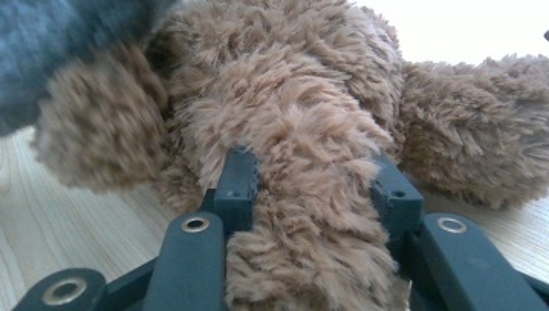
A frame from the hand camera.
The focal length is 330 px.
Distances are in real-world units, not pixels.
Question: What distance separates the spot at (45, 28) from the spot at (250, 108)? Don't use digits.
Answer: eight centimetres

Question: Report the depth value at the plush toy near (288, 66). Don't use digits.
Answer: nine centimetres

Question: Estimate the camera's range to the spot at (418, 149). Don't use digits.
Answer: fifteen centimetres

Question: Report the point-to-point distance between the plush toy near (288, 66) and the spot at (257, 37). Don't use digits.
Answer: two centimetres

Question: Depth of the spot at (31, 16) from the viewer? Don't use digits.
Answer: eleven centimetres

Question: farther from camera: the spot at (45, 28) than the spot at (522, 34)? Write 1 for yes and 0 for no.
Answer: 0

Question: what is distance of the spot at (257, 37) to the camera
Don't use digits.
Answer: eleven centimetres

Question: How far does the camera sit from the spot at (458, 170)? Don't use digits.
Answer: fifteen centimetres

